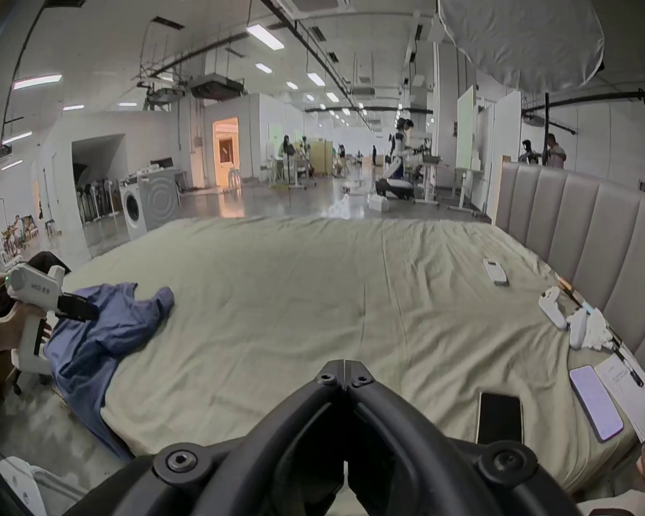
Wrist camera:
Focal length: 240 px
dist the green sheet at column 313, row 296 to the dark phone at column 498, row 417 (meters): 0.44
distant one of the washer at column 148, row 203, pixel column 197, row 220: washer at column 148, row 203
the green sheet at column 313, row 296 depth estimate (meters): 0.54
